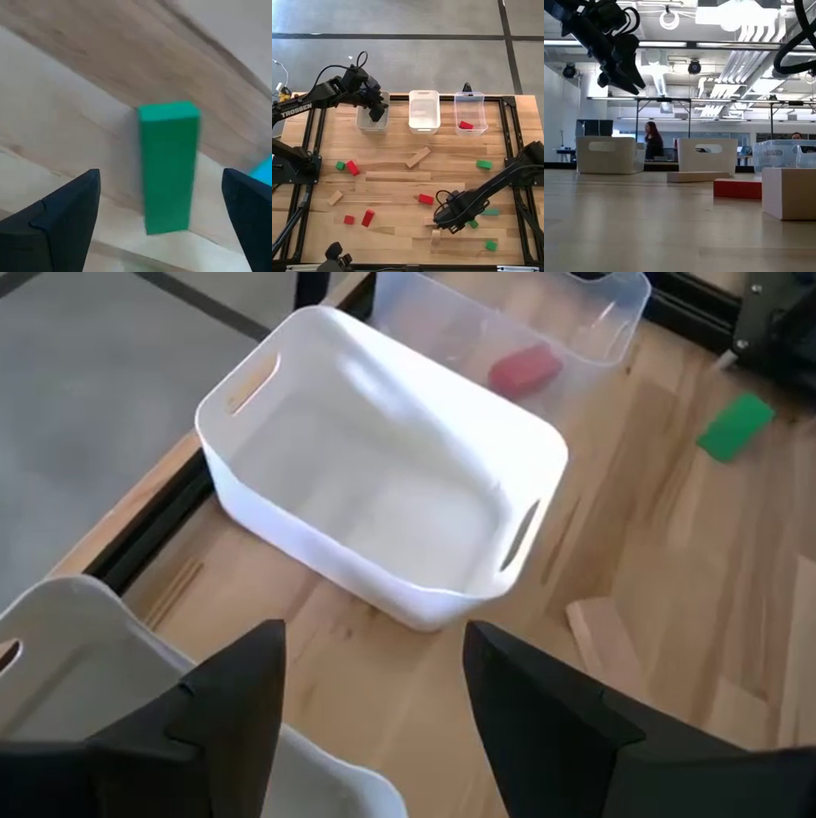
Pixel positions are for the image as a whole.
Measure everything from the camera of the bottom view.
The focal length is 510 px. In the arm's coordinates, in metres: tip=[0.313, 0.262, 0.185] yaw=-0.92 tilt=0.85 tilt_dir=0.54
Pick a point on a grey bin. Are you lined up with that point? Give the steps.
Grey bin: pixel (69, 662)
Where the gripper would land if lowered straight down: (322, 746)
Gap right in the image: about -0.135 m
Gap up in the image: about 0.047 m
Image right, in the arm's axes = (cos(yaw), sin(yaw)) = (cos(-0.92), sin(-0.92)) = (0.606, -0.796)
Image up, in the arm's axes = (-sin(yaw), cos(yaw)) = (0.796, 0.606)
Move = gap right * image right + gap up * image up = -0.135 * (0.606, -0.796) + 0.047 * (0.796, 0.606) = (-0.044, 0.136) m
Target = tip + move = (0.313, 0.262) + (-0.044, 0.136) = (0.269, 0.398) m
Distance to move = sqrt((-0.044)^2 + 0.136^2) = 0.143 m
Lined up (within 0.02 m)? 0.143 >= 0.02, so no
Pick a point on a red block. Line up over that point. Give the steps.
Red block: pixel (526, 368)
Where the gripper would land if lowered straight down: (322, 746)
Gap right in the image: about 0.152 m
Gap up in the image: about 0.272 m
Image right, in the arm's axes = (cos(yaw), sin(yaw)) = (cos(-0.92), sin(-0.92)) = (0.606, -0.796)
Image up, in the arm's axes = (-sin(yaw), cos(yaw)) = (0.796, 0.606)
Move = gap right * image right + gap up * image up = 0.152 * (0.606, -0.796) + 0.272 * (0.796, 0.606) = (0.309, 0.044) m
Target = tip + move = (0.313, 0.262) + (0.309, 0.044) = (0.622, 0.306) m
Distance to move = sqrt(0.309^2 + 0.044^2) = 0.312 m
Already lined up (within 0.02 m)? 0.312 >= 0.02, so no
